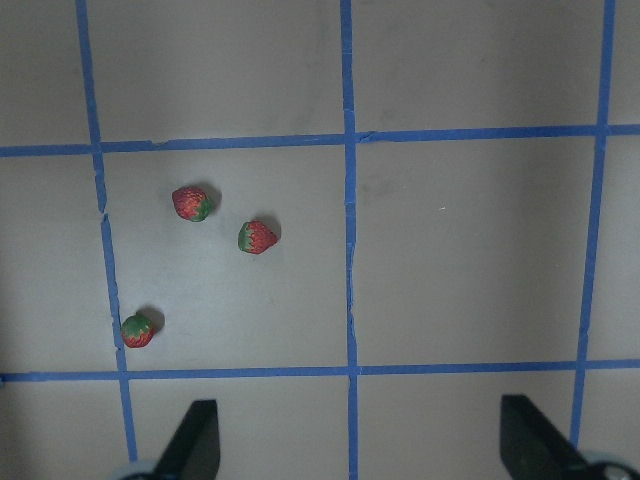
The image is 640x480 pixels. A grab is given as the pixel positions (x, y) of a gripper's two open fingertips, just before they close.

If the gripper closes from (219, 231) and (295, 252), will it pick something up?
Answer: Yes

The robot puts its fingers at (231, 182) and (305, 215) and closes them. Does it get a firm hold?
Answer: No

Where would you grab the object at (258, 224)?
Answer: [[235, 217], [280, 252]]

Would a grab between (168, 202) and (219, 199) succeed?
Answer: Yes

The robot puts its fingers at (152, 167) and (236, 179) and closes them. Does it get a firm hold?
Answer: No

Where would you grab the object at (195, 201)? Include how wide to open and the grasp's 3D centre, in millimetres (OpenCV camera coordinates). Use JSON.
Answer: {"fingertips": [[181, 175], [206, 230]], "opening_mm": 57, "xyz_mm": [-123, -37, 449]}

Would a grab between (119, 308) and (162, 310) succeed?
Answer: No

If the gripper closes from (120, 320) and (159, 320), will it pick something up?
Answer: Yes

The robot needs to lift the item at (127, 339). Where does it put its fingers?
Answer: [[121, 309], [160, 345]]

